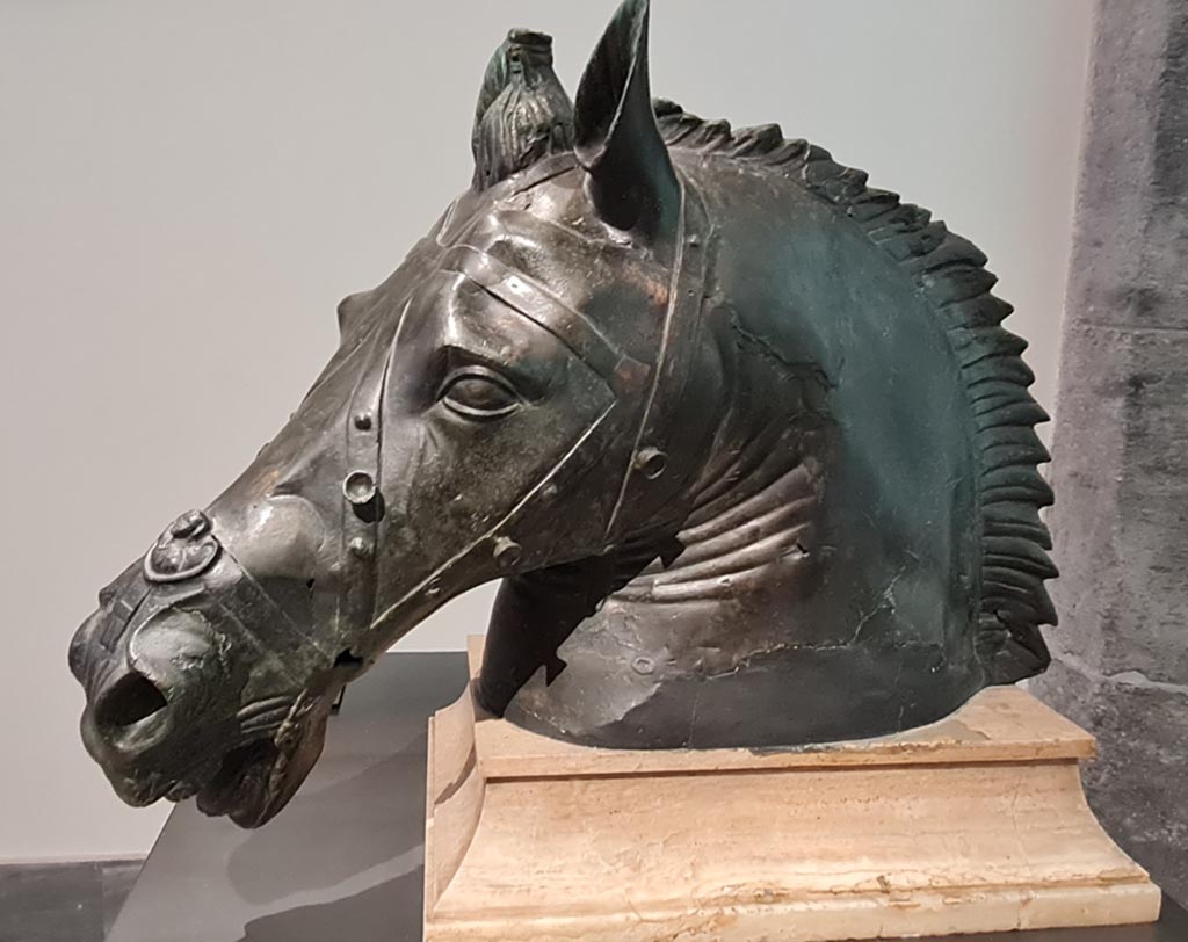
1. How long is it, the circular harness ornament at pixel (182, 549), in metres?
0.07
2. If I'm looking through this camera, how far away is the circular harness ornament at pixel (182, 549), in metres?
1.57
